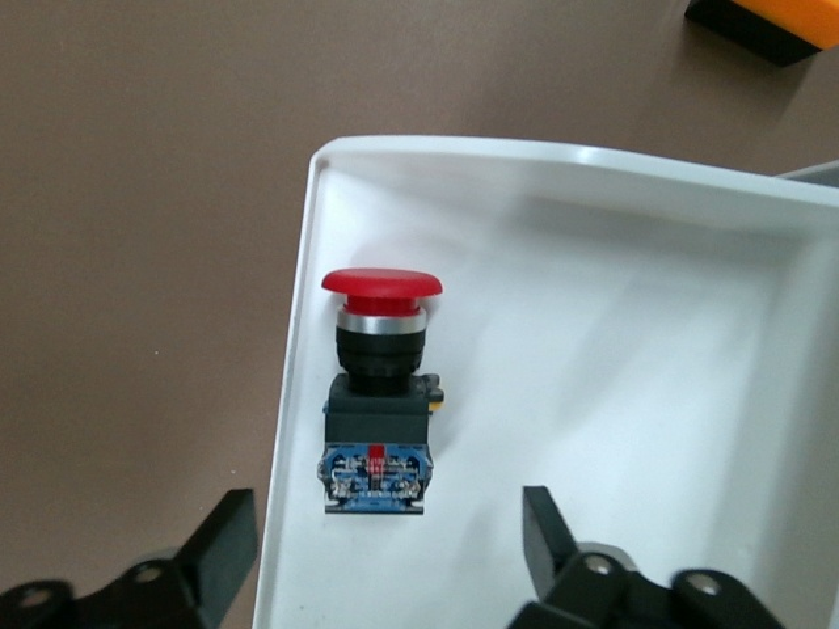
Which way, up or down in its own camera frame, should the end effector shift to point directly at the red button at pixel (378, 393)?
Answer:
up
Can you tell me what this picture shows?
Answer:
A red mushroom-shaped push button with a black and blue body lies in a white tray on a brown surface, with black gripper fingers at the bottom and part of an orange and black object in the top corner.
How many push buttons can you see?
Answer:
There is one push button.
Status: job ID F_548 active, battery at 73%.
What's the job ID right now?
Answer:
The job ID is F_548.
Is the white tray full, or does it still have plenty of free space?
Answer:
It still has plenty of free space.
